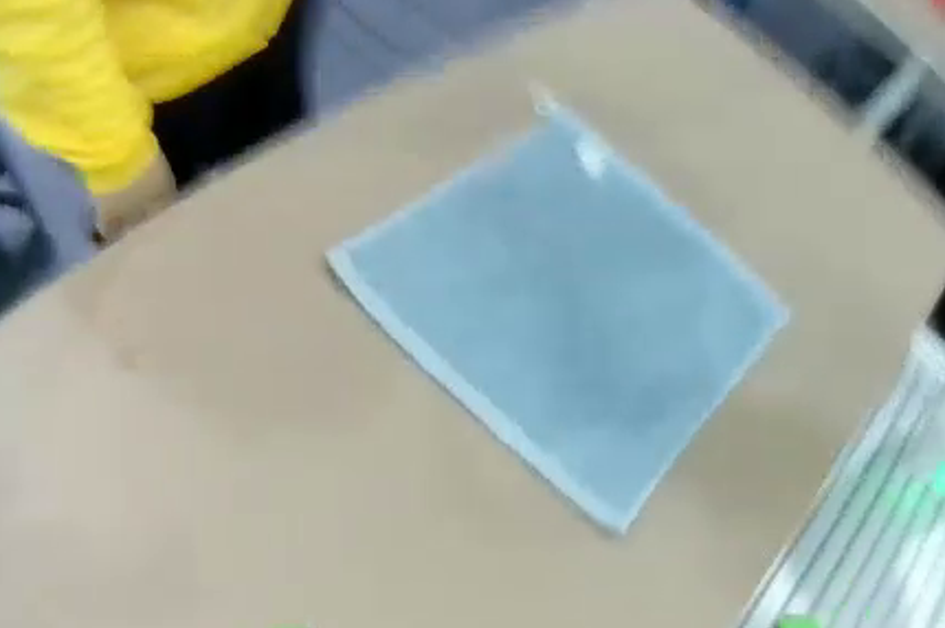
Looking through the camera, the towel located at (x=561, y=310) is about 71 cm away.
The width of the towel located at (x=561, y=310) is 33 cm.
